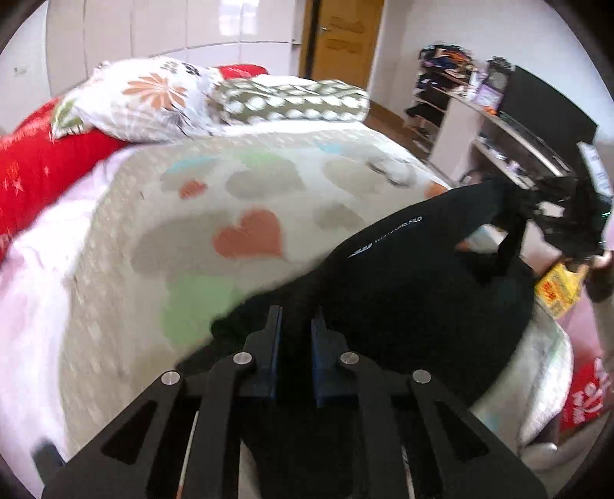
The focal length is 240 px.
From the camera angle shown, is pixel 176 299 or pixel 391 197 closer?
pixel 176 299

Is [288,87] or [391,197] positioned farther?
[288,87]

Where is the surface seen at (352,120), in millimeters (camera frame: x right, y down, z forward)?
(164, -370, 585)

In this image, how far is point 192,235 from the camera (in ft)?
0.938

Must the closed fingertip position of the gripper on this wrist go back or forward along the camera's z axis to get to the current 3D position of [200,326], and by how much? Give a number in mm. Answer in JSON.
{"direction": "forward", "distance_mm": 84}

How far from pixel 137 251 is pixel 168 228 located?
0.054 metres

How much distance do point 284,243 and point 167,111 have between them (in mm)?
414

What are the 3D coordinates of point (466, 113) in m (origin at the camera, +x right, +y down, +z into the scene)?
(1.105, -0.893, 1.031)

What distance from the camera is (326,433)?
0.395 ft

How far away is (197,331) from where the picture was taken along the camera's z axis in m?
0.211

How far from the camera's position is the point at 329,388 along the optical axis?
0.210 feet

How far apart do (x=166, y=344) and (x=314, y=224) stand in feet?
0.761

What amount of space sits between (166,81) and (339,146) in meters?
0.476

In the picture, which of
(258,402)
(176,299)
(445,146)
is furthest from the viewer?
(445,146)

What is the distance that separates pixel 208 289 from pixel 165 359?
90mm

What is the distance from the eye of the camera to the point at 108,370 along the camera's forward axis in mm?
163

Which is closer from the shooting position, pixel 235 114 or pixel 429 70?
pixel 235 114

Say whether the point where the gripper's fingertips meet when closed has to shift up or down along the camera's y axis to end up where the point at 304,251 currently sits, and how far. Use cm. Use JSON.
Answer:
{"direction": "up", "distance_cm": 3.5}

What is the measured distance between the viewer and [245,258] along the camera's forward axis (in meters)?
0.274

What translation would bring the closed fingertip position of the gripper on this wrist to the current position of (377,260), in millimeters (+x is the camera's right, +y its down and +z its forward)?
(69, -27, 59)

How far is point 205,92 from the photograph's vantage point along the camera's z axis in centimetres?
54.6

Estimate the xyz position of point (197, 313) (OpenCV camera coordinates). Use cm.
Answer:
(-10.0, 6.4, 22.2)

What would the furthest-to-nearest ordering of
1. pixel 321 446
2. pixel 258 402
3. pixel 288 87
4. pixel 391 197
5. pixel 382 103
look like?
pixel 382 103, pixel 288 87, pixel 391 197, pixel 321 446, pixel 258 402

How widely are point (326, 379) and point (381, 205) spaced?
33.4 cm

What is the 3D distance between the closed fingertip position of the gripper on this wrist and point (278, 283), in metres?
0.127

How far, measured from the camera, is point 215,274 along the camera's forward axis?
0.256m

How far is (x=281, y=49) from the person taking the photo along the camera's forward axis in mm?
1428
